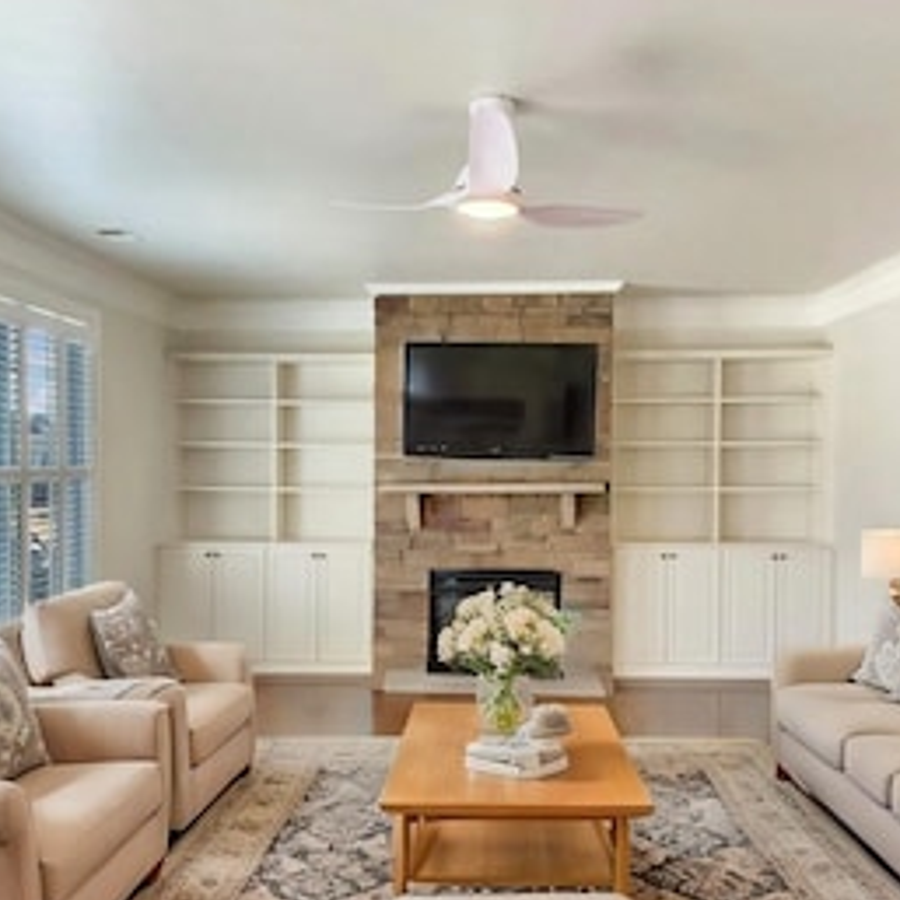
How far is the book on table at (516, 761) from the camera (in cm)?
428.1
